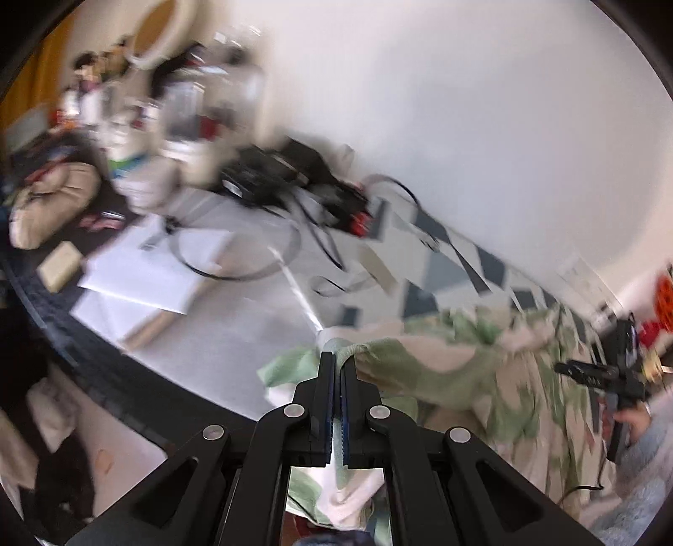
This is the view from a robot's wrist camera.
What distance separates the surface at (542, 356) from the camera?
I'd say 19.3cm.
When you look at this picture and think about how far things are from the camera, which would you say is nearer, the surface at (381, 202) or the surface at (218, 189)?
the surface at (218, 189)
Find the real distance, not the image one, between the surface at (381, 202) and the surface at (446, 93).
~28.0cm
depth of the surface at (251, 191) relative to the surface at (192, 298), how much more
Close to 12.9cm.
